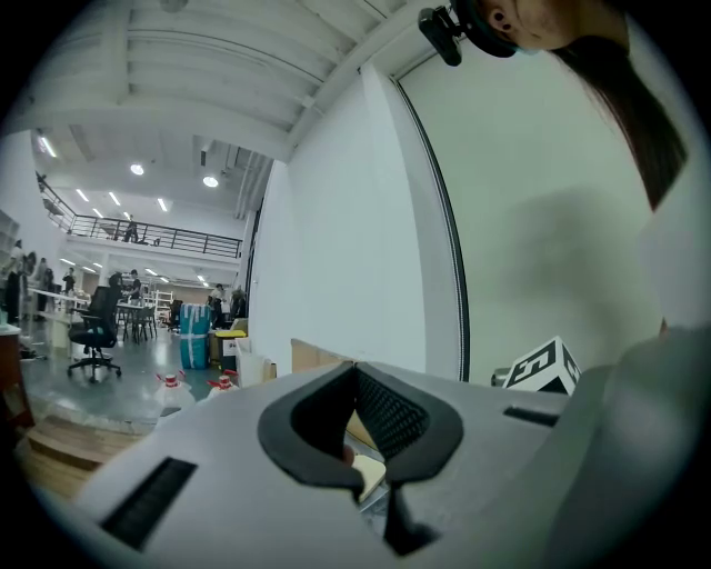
Please identify which of the surface at (403, 168) and the surface at (273, 367) is nearest the camera.
A. the surface at (273, 367)
B. the surface at (403, 168)
-> B
Check whether the distance from the camera to the surface at (387, 150) exceeds 30 centimetres.
A. No
B. Yes
-> B
If I'm looking through this camera, how far away is the surface at (301, 191)?
A. 48 centimetres
B. 11 centimetres
C. 23 centimetres
D. 99 centimetres
-> D
From the camera's point of view, is the surface at (391, 149) more than 20 centimetres away?
A. Yes
B. No
-> A
Tell me the distance between the surface at (474, 159) and the surface at (479, 176).
A. 16 centimetres
B. 4 centimetres
C. 8 centimetres
-> C
How far is the surface at (474, 159) from where the picture was taken?
A. 43 centimetres
B. 27 centimetres
-> A
